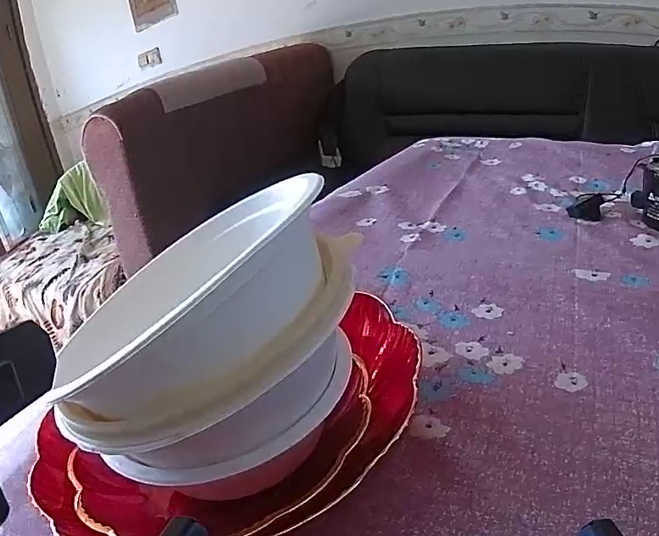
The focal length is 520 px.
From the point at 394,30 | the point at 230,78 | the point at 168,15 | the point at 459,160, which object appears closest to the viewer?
the point at 459,160

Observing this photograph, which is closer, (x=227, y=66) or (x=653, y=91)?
(x=653, y=91)

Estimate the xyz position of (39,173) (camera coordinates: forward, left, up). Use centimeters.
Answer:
(297.6, 186.5, 69.2)

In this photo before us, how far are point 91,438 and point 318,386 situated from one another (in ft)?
0.302

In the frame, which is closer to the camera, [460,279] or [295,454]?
[295,454]

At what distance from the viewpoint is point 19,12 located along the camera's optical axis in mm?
2642

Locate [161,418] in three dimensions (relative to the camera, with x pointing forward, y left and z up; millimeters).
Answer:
(163, 57, -48)

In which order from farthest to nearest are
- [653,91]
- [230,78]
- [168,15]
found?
[168,15] → [230,78] → [653,91]

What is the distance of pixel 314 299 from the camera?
197 millimetres

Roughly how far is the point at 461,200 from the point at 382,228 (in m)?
0.100

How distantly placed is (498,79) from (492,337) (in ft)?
4.522

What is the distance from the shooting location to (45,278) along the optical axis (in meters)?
1.867

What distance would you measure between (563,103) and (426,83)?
0.435 m

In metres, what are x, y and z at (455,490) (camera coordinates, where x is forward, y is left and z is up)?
(0.211, -0.055, -0.098)

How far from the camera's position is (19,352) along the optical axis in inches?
4.17

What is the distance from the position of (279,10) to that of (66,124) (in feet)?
5.908

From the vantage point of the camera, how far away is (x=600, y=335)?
0.950 feet

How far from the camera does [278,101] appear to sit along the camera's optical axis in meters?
1.693

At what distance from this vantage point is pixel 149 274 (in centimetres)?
28.0

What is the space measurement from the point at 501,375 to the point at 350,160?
1498 millimetres

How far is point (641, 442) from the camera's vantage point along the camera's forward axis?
0.684 feet

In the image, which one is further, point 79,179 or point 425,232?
point 79,179

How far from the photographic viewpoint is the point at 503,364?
0.285m
